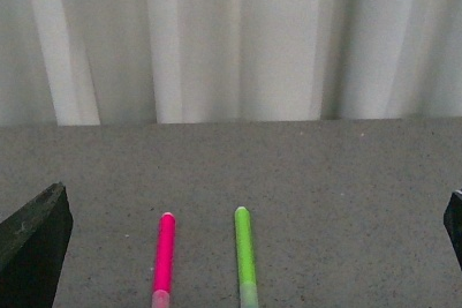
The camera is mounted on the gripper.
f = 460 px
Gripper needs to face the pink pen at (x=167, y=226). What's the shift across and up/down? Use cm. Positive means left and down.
5.5, 28.2

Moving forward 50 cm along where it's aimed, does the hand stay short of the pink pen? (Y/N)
N

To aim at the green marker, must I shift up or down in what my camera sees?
down

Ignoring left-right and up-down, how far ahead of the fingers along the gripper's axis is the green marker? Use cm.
21.6

